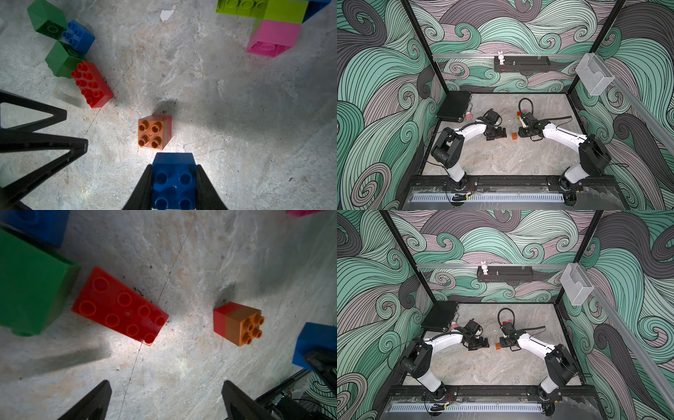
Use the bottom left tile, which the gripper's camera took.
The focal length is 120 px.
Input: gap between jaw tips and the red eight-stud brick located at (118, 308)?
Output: The fingertips are 0.067m from the red eight-stud brick located at (118, 308).
